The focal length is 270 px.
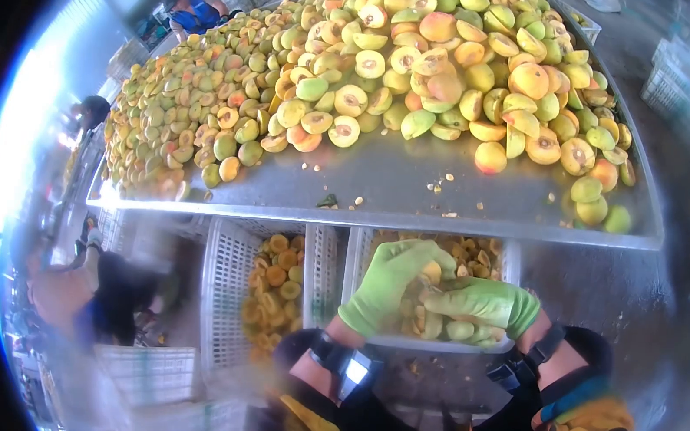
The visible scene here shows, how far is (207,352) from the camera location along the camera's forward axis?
0.59 meters

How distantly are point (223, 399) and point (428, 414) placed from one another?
1.914 ft

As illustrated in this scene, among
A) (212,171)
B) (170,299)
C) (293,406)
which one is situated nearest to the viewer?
(293,406)

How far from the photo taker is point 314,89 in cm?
46.2

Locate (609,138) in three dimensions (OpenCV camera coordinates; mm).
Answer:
(476, -162, 294)

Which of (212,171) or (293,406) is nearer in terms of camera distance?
(293,406)

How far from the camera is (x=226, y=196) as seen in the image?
1.849 feet

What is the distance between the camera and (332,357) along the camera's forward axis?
27.0 centimetres

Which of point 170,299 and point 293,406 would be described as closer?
point 293,406

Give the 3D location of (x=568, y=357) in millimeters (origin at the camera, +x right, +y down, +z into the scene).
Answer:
(248, 162, 189)

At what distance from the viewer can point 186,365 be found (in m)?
0.81

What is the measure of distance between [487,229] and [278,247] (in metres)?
0.68

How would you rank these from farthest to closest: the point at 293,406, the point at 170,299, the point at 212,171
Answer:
the point at 170,299
the point at 212,171
the point at 293,406

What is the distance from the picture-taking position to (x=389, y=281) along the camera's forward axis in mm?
273

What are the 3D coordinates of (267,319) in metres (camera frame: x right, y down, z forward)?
(-0.239, 0.299, 0.728)

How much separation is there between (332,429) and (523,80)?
0.58 metres

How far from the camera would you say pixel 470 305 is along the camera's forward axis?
0.808 feet

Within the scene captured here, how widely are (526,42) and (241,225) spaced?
34.40 inches

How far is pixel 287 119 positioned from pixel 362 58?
0.18 metres

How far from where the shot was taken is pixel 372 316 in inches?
11.03

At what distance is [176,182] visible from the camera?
0.62m

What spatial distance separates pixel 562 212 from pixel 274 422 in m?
0.53
